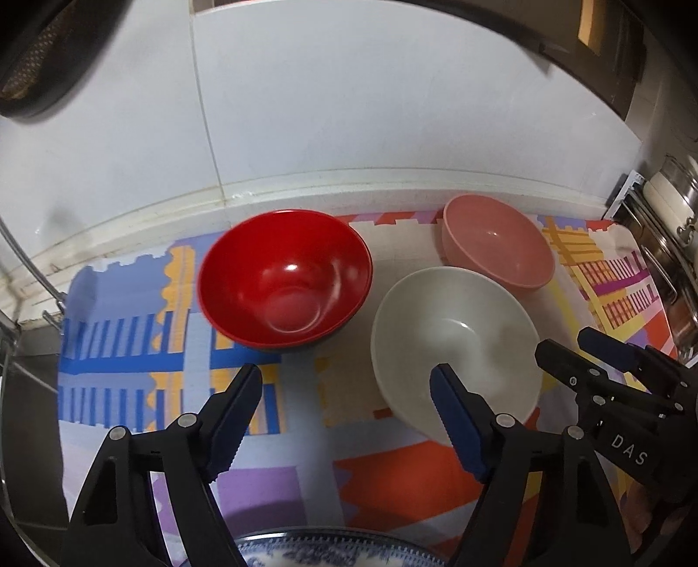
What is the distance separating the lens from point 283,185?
0.248 m

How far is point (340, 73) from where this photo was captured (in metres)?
0.165

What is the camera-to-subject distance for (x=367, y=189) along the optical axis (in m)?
0.262

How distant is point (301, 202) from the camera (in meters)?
0.256

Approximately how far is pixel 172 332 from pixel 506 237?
35.2 cm

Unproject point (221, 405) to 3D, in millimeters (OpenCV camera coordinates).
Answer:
(-42, 36, 77)

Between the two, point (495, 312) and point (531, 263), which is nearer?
point (495, 312)

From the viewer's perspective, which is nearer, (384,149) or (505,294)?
(505,294)

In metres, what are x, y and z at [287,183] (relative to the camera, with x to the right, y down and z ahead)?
(-0.059, -0.114, 0.249)

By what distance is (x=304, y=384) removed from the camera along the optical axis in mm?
187

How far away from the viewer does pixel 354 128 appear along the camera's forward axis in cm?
21.3

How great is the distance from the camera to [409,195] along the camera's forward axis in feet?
0.895

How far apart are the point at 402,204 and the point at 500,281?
0.142 m

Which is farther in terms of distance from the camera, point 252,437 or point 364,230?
point 364,230

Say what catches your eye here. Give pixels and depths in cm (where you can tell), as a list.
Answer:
- white bowl [454, 345]: 20.7 cm
- pink bowl [497, 247]: 25.7 cm
- mat [271, 462]: 15.2 cm
- plate [332, 554]
- red bowl [284, 279]: 21.4 cm

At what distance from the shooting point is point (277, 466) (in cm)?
15.1

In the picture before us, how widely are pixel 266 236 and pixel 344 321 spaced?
103 mm

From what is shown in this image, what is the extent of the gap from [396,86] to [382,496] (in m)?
0.324
